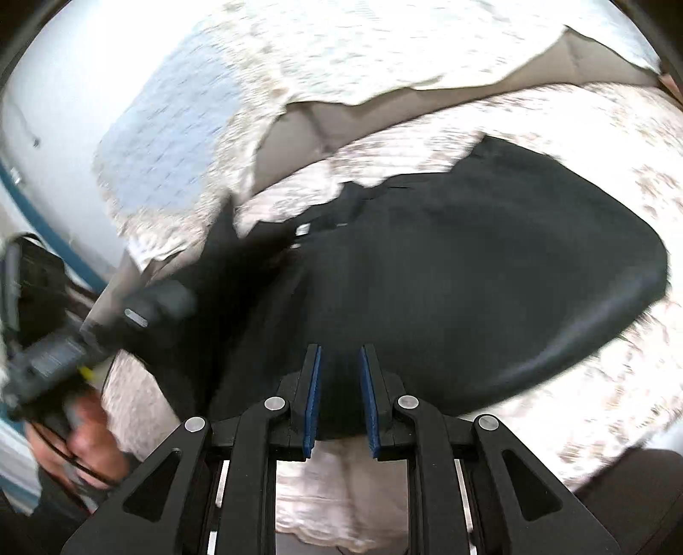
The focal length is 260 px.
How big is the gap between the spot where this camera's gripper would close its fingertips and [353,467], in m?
0.092

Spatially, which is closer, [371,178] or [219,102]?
[371,178]

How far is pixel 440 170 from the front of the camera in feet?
0.958

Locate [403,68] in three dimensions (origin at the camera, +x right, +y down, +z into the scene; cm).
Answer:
(11.7, -40.1, 35.3)

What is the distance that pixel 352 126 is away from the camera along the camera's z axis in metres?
0.478

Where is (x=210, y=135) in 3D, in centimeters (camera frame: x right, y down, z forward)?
(-29.2, -33.5, 46.7)

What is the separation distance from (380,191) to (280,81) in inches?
14.49

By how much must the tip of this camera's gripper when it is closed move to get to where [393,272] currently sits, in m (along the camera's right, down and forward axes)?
(0.036, -0.045, 0.052)

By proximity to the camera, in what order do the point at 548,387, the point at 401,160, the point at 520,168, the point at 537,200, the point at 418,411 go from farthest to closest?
the point at 401,160, the point at 520,168, the point at 537,200, the point at 548,387, the point at 418,411

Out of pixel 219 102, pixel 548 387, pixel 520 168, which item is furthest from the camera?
pixel 219 102

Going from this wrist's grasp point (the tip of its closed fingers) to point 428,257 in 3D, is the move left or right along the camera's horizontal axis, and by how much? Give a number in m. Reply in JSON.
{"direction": "right", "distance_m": 0.060}

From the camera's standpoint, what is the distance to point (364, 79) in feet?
1.270

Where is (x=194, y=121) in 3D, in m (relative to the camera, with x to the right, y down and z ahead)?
(-0.337, -0.379, 0.448)

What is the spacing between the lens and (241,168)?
510mm

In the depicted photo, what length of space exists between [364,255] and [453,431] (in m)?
0.157

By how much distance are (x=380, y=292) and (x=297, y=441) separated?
12.6cm

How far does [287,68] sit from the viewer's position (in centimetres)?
39.5

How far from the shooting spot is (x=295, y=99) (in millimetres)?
448

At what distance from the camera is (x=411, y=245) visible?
0.189 metres

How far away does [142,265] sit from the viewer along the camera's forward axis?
68.1cm

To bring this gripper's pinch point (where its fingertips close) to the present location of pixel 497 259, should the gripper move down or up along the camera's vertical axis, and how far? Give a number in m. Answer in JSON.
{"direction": "up", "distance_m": 0.053}

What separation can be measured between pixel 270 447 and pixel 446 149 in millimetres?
390

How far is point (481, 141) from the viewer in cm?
20.8

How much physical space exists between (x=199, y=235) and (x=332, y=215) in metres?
0.441

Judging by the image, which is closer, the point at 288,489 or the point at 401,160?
the point at 288,489

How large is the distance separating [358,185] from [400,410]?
0.317m

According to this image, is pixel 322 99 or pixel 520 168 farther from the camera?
pixel 322 99
